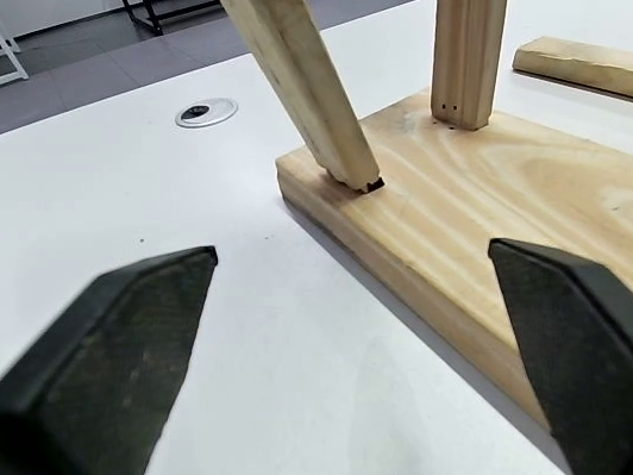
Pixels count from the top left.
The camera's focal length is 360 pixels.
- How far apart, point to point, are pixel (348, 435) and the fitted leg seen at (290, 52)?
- 15.0 cm
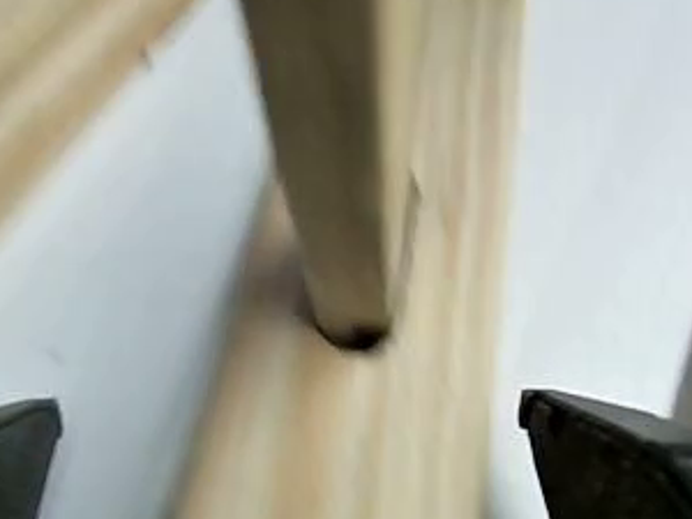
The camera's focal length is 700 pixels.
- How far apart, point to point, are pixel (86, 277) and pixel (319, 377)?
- 5.9 cm
